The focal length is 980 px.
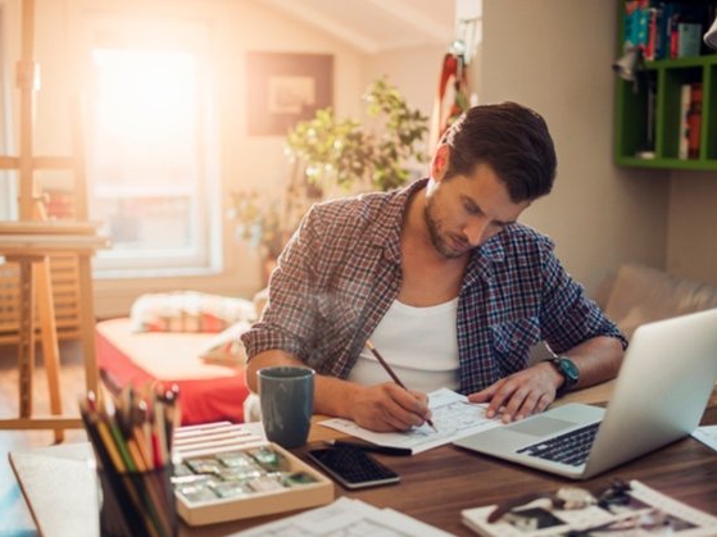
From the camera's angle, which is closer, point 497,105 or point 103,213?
point 497,105

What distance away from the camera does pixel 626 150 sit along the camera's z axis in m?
3.63

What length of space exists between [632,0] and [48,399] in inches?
124

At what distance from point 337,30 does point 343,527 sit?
545 centimetres

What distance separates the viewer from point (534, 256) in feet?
6.84

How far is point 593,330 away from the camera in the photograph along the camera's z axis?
204 centimetres

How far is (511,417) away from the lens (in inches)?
61.7

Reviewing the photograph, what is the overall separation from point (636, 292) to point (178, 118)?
3.87 metres

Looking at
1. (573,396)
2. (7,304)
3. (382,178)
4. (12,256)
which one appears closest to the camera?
(573,396)

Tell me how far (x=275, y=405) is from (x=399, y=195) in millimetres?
760

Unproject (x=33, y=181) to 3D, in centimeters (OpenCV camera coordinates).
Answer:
(-114, -31, 350)

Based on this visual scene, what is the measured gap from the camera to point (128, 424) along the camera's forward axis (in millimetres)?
990

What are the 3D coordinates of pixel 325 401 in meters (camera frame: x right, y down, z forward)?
(-0.05, 0.22, 1.62)

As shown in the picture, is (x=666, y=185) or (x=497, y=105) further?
(x=666, y=185)

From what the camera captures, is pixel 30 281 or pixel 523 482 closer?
pixel 523 482

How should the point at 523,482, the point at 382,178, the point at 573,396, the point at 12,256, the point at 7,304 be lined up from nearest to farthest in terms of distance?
the point at 523,482 → the point at 573,396 → the point at 12,256 → the point at 382,178 → the point at 7,304

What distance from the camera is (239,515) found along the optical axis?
1164 mm

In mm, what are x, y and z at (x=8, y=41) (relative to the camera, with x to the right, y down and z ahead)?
(-1989, -1292, 5687)

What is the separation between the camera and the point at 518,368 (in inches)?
81.5

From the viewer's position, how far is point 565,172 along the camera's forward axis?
3.57 m

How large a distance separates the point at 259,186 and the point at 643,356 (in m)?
5.31

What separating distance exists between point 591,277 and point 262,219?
263cm

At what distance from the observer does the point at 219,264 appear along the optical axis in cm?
650
